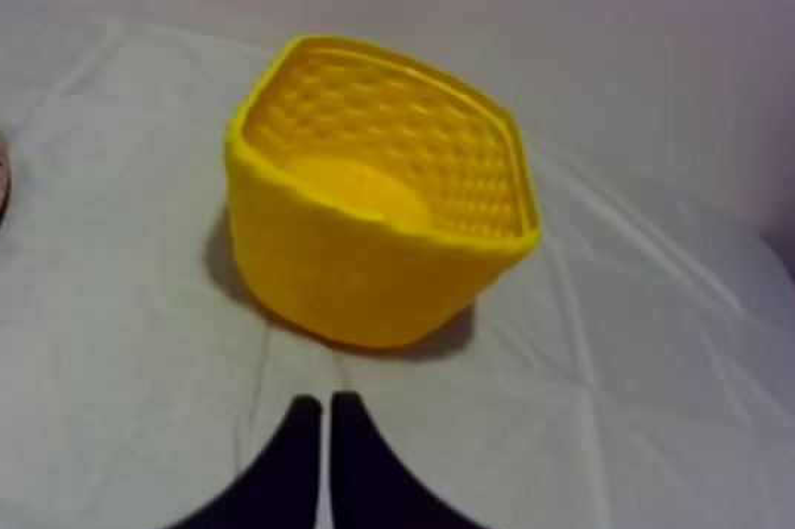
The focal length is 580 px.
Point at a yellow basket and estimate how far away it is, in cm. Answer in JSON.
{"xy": [420, 246], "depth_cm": 26.7}
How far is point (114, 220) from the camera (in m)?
0.36
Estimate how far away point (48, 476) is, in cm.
23.4
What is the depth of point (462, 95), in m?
0.43
